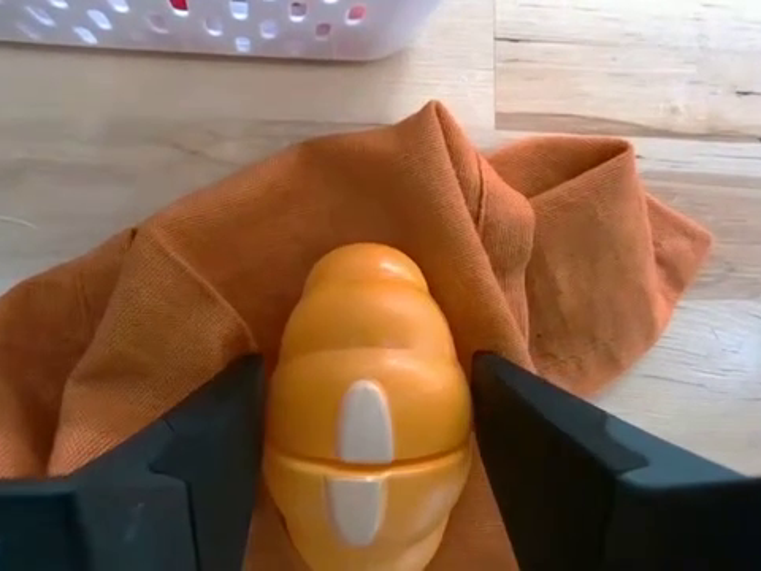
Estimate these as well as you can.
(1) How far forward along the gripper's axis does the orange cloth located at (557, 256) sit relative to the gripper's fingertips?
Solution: 0.8 in along the approach axis.
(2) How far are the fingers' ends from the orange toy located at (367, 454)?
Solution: About 1.0 in from the orange toy.
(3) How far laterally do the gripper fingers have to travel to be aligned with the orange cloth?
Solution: For the orange cloth: 1.7 in to the right.
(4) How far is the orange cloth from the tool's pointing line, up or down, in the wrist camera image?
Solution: Roughly 0.8 in up.
